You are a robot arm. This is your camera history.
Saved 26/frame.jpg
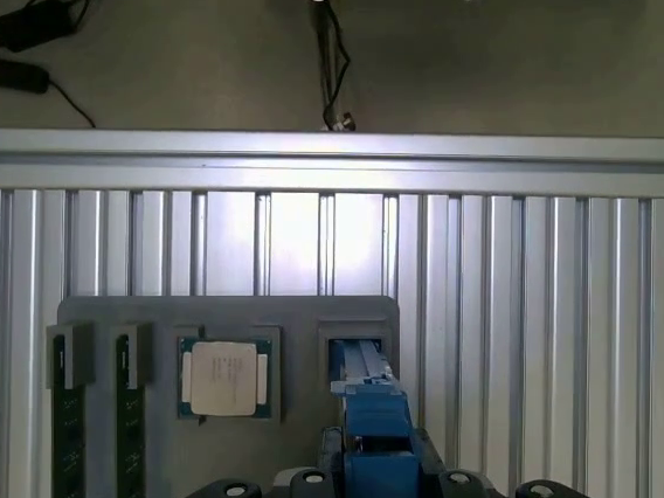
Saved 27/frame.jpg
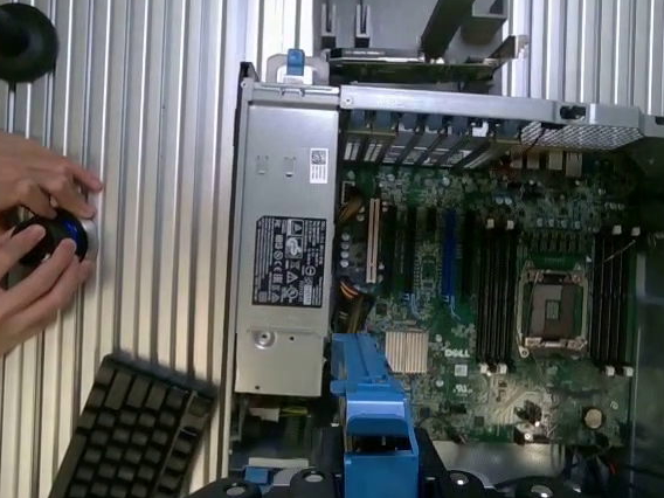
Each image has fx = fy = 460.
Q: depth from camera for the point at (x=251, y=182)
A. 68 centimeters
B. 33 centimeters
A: B. 33 centimeters
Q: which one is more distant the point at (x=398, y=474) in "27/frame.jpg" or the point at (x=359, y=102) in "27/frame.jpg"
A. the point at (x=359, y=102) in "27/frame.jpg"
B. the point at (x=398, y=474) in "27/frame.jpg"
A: A. the point at (x=359, y=102) in "27/frame.jpg"
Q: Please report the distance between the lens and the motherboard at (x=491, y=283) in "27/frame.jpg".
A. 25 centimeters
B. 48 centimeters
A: B. 48 centimeters
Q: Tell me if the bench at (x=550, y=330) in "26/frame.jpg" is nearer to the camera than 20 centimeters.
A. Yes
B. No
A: B. No
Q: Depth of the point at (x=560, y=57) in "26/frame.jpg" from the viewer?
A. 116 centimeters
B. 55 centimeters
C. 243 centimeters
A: A. 116 centimeters
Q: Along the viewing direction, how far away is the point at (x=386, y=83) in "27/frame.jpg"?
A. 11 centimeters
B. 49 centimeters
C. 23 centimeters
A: B. 49 centimeters
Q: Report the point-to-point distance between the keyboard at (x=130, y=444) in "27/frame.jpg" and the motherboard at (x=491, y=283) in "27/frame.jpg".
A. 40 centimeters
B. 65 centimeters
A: A. 40 centimeters
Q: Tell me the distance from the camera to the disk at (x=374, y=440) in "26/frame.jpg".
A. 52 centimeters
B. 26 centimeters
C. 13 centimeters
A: C. 13 centimeters
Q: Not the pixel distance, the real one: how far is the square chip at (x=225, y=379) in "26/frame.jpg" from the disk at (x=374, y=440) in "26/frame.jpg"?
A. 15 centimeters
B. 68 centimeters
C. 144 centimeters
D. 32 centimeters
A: A. 15 centimeters
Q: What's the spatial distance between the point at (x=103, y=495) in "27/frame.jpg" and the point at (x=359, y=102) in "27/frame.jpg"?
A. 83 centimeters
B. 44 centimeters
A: B. 44 centimeters
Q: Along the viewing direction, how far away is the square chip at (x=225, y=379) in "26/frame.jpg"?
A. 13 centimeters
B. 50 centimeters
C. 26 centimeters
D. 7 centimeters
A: C. 26 centimeters
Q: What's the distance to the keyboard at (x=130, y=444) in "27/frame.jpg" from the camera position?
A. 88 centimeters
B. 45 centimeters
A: B. 45 centimeters
